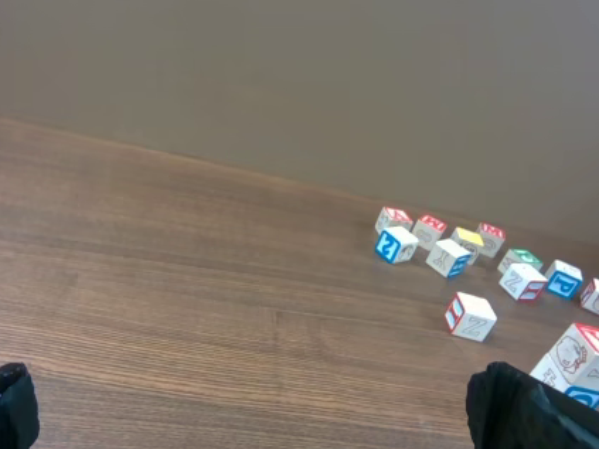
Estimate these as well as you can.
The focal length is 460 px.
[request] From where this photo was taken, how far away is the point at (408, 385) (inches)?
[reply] 14.2 inches
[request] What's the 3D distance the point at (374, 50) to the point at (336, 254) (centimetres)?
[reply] 26.0 centimetres
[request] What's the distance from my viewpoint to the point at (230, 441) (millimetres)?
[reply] 272 millimetres
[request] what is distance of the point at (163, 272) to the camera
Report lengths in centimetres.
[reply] 38.7 centimetres
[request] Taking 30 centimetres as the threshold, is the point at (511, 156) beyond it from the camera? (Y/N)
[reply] Y
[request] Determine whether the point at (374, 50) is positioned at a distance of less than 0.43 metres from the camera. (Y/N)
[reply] N
